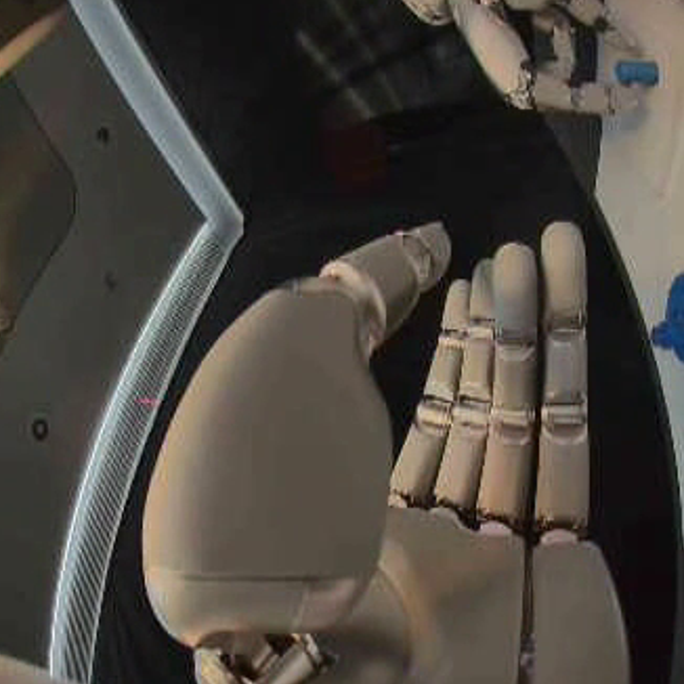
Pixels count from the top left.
Estimate how far from the lens the spot at [162, 185] is. In cm, please.
126
Estimate how far from the lens the spot at [156, 177] is. In cm, please.
123
Estimate how far from the lens the spot at [122, 263] is. In cm, please.
114
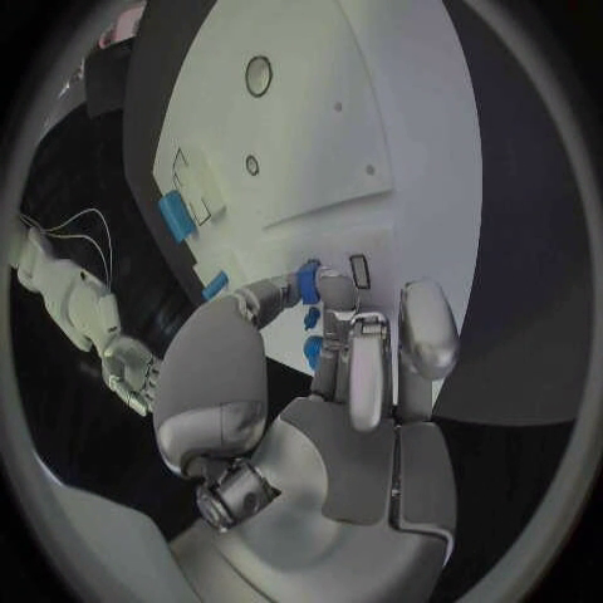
Estimate how far from the lens the spot at [435, 255] is. In cm, please.
8
Estimate how far from the lens the board located at [314, 113] is. In cm, please.
7
Estimate how far from the lens the spot at [401, 235] is. In cm, please.
9
